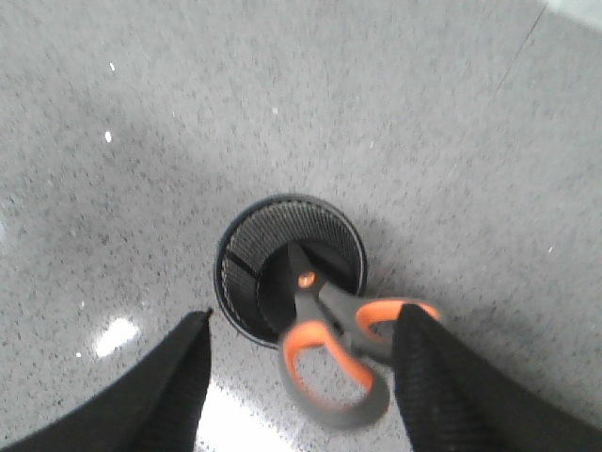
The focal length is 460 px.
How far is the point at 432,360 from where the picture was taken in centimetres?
8.7

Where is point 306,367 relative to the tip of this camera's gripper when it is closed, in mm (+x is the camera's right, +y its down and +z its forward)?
(1, 79, 221)

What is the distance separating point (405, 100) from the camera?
39.4 centimetres

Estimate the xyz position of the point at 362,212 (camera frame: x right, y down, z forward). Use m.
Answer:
(0.047, -0.003, 0.369)

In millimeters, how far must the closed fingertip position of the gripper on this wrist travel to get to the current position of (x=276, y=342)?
149

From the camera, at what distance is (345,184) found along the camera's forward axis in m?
0.38

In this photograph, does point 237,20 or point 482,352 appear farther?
point 237,20

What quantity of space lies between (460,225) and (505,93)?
12.1 cm

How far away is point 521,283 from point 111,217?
33.0 centimetres

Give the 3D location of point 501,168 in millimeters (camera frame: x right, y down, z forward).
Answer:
(156, -38, 367)

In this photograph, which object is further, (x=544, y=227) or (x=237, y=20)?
(x=237, y=20)

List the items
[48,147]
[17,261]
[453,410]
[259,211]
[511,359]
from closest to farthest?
[453,410], [259,211], [511,359], [17,261], [48,147]

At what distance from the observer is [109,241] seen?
38.4 cm

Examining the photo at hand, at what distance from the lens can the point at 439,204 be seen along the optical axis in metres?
0.36

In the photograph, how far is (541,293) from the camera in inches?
13.25

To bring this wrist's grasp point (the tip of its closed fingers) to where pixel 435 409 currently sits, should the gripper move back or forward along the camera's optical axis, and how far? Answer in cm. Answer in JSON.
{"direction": "back", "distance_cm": 3.1}

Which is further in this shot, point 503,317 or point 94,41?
point 94,41

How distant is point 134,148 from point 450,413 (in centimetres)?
38.5

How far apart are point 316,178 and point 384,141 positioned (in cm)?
6.5

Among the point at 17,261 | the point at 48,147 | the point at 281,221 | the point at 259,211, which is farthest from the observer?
the point at 48,147

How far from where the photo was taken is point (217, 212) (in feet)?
1.25

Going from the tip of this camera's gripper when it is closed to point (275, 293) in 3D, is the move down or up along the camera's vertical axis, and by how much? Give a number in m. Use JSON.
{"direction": "down", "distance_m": 0.027}

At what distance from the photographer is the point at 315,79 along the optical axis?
40.9 cm

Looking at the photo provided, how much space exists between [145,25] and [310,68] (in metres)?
0.17

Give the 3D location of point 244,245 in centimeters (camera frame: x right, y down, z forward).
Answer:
(-3.9, 1.9, 30.0)

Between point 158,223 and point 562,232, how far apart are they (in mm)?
317

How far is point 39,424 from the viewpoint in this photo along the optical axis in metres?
0.35
